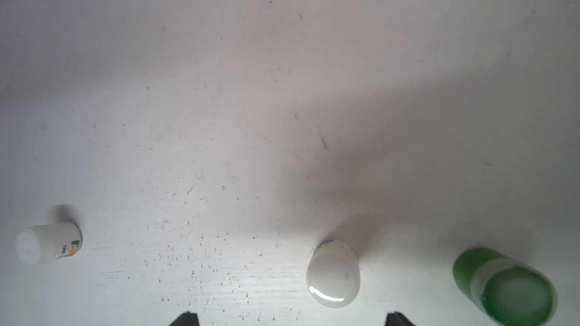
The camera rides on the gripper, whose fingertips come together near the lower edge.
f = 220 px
<question>Estimate depth: the white holder cup @ column 45, row 243. (in cm) No need to be exact. Digits only.</question>
<answer>20</answer>
<question>Which side would I find the white holder cup @ column 45, row 243 on relative to my fingers, left or right?</question>
<answer>left</answer>
<question>Along the tool's pointing axis, how far past the tip is the green paint can @ column 506, row 288? (in cm) No need to be exact. Digits only.</question>
<answer>2</answer>
<question>Is the green paint can @ column 506, row 288 right of the gripper or left of it?</question>
<answer>right</answer>
